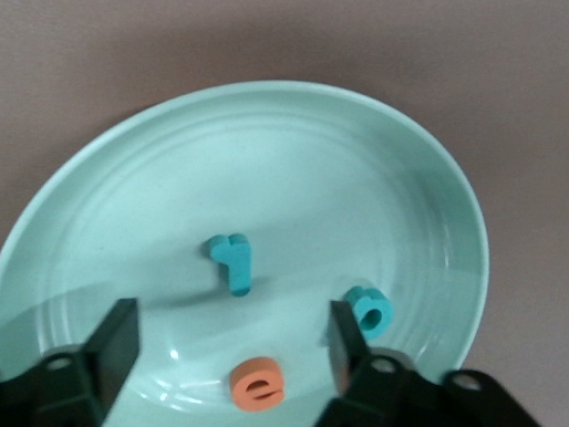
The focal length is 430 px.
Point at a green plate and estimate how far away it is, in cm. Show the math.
Position in the image: (296, 174)
Edges: (0, 253), (487, 253)
Apparent size = 487 - 0 = 487 px
Actual size ≈ 18.5 cm
Distance from the camera = focal length * actual size / apparent size = 430 * 18.5 / 487 = 16.3 cm
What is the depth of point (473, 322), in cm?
19.3
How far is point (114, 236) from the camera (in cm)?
16.4
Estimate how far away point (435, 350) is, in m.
0.204
